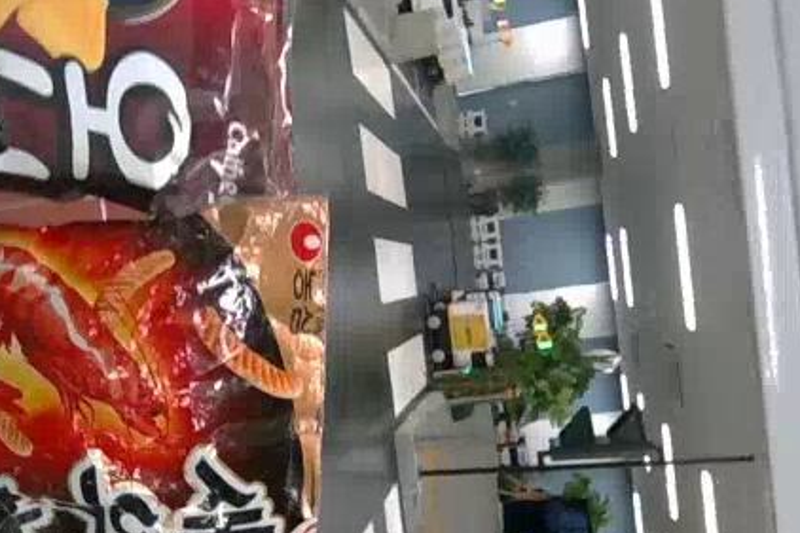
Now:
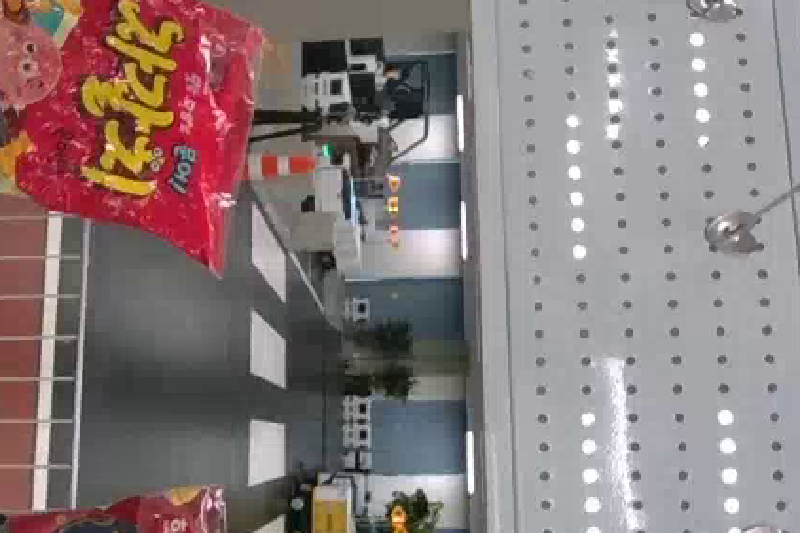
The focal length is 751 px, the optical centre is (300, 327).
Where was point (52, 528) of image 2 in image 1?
out of view
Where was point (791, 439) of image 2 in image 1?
out of view
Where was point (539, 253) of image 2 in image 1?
out of view
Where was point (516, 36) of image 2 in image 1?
out of view
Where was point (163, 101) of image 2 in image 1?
out of view
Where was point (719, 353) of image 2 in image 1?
out of view
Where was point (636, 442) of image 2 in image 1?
out of view
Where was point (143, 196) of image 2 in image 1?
out of view
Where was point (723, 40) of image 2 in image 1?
out of view
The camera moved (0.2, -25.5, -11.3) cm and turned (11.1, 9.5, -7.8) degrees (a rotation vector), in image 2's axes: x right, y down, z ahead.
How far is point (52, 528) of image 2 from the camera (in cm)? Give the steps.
Same point in image 1: out of view, so can't triangulate
Estimated depth ≈ 39.6 cm
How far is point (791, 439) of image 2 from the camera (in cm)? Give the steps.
Same point in image 1: out of view, so can't triangulate
Estimated depth ≈ 40.5 cm
